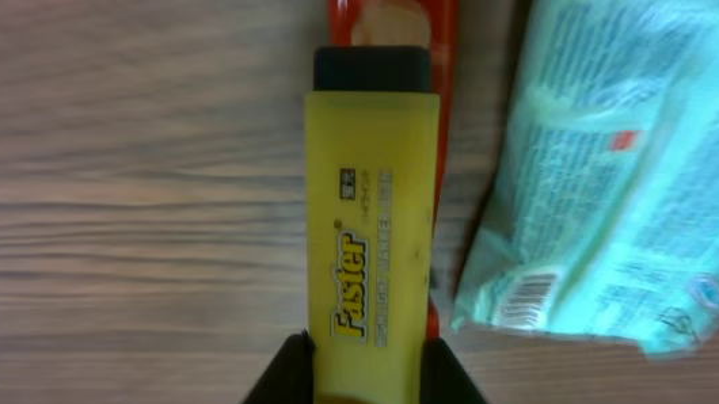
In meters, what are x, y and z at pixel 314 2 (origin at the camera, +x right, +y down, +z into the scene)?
(-0.011, -0.050, 0.109)

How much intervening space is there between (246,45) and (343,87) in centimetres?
5.3

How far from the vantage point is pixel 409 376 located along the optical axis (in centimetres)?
8.2

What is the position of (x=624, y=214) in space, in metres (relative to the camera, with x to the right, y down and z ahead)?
(0.066, 0.003, 0.106)

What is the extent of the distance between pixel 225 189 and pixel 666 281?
5.15 inches

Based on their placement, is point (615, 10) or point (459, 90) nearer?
point (615, 10)

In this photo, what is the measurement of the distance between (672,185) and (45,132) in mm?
173

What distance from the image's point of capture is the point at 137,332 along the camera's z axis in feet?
0.596

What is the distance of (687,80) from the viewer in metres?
0.086

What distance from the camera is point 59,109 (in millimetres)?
130

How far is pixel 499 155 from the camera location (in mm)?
127

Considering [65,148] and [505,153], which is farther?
[65,148]

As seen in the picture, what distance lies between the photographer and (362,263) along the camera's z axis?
0.256 feet

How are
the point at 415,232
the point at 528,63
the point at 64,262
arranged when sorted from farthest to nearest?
the point at 64,262 > the point at 528,63 > the point at 415,232

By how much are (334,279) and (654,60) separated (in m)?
0.077

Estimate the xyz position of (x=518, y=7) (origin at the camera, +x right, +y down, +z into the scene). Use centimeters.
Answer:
(3.9, -4.8, 10.6)

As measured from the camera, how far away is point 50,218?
15.3 cm

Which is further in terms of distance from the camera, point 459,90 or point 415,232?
point 459,90

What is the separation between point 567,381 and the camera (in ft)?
0.588

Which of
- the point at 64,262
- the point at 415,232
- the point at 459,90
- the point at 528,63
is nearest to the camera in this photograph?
the point at 415,232

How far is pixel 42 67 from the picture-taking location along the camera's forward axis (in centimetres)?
12.4

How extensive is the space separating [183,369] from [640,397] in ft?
0.643

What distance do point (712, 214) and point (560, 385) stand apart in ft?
0.353
